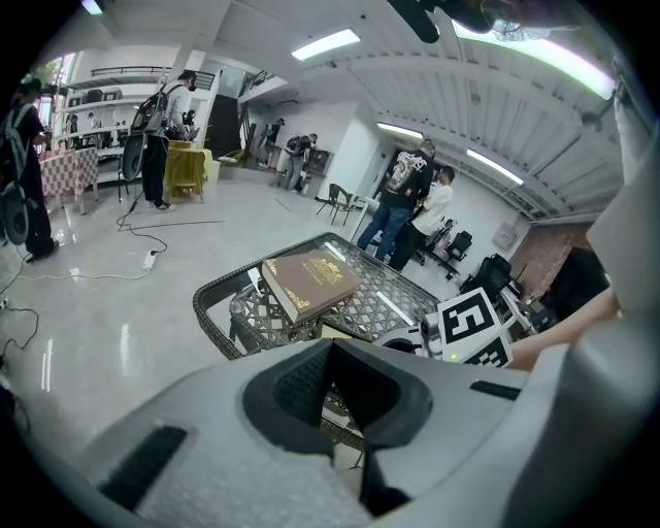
Operator: how far away is the spot at x=200, y=152 from the camera in this shot
Measure in m. Just the number.
Robot: 1.29
Operator: Say whether the spot at x=299, y=150 is located less than 7 m from the camera that shot this. Write 1 for yes and 0 for no.
Robot: 1
Operator: Please report the distance between the lens and the spot at x=437, y=241. Measure in m. Just the number.
Robot: 2.87
Operator: how much further back is the spot at x=286, y=132 compared to the spot at x=453, y=162
Measure in m. Just the number.
Robot: 0.80
Operator: Estimate how far from the lens the spot at x=230, y=170 is. Measure in m. Just the number.
Robot: 2.85
Operator: Give me the direct distance from the spot at x=437, y=241 to the spot at x=200, y=152. Measure in m. Just the number.
Robot: 4.20
